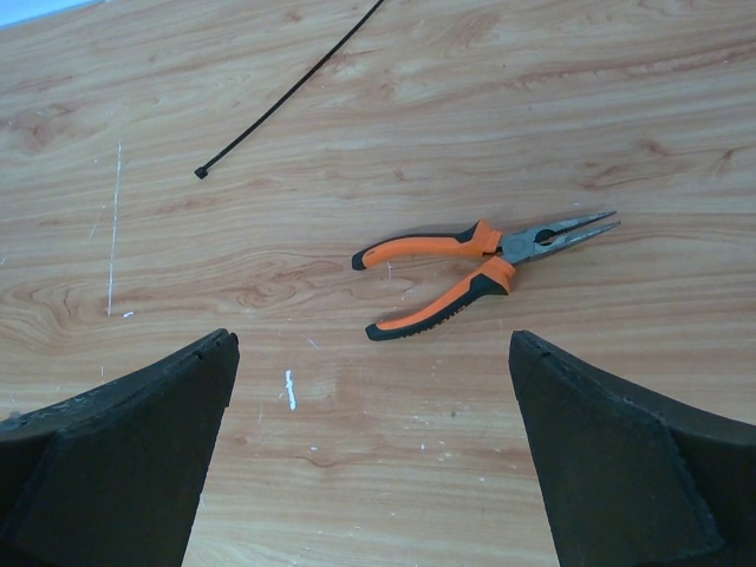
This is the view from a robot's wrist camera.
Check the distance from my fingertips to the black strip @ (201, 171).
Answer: About 11.2 inches.
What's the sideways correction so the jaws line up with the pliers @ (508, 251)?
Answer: It comes to 3.4 inches right.
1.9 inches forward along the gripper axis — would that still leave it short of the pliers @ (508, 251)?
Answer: yes
